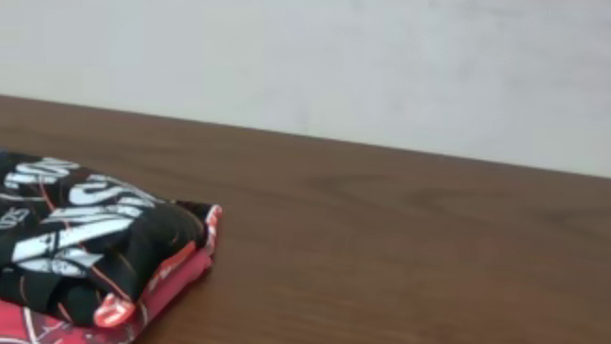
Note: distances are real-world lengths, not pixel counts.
Calculate the distance from point (386, 303) to point (354, 303). No need to be exact. Going straight from point (386, 303) to point (354, 303) covers 22 mm.
is point (544, 282) nearer to camera compared to point (98, 311) No
Depth of point (354, 303) from the viewer? No need to be exact. From the viewpoint of this photo, point (354, 303) is 395 mm away.
